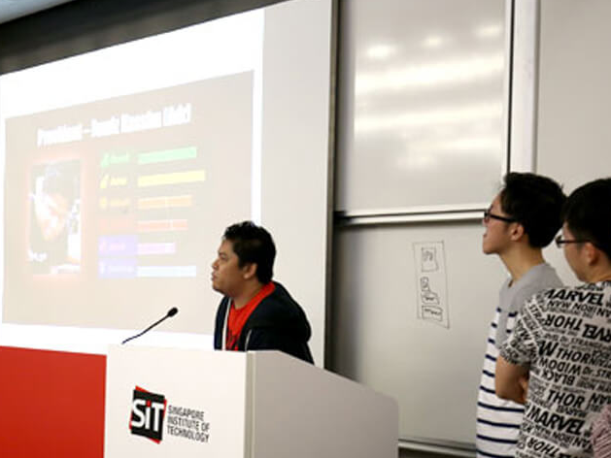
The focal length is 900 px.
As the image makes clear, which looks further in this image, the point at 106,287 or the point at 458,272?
the point at 106,287

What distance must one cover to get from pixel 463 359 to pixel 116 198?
202 cm

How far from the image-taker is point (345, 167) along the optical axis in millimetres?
3818

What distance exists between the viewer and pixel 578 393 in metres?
1.78

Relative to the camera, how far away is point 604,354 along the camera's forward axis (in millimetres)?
1773

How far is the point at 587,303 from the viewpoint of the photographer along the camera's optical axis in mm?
1797

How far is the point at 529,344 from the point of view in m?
1.86

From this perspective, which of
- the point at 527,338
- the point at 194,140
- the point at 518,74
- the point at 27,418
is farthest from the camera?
the point at 194,140

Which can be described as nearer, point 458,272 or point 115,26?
point 458,272

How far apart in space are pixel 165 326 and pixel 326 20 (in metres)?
1.61

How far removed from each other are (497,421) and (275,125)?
1.76 m

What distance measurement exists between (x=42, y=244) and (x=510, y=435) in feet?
10.5

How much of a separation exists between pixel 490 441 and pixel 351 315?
1272mm

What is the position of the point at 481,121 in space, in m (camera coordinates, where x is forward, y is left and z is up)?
(3.44, -0.64, 0.39)

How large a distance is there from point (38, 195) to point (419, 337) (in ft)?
8.16

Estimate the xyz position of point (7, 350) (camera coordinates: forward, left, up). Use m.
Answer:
(2.90, 0.99, -0.40)

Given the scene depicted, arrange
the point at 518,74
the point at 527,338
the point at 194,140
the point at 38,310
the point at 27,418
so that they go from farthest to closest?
the point at 38,310 > the point at 194,140 > the point at 518,74 > the point at 27,418 > the point at 527,338

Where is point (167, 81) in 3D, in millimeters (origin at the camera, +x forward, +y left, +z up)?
(4357, 670, 714)

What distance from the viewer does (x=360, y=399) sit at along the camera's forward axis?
2266mm

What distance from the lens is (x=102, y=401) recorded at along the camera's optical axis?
257 cm

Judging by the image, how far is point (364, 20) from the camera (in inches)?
150

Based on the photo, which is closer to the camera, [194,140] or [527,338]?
[527,338]

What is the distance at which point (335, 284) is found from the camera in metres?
3.85
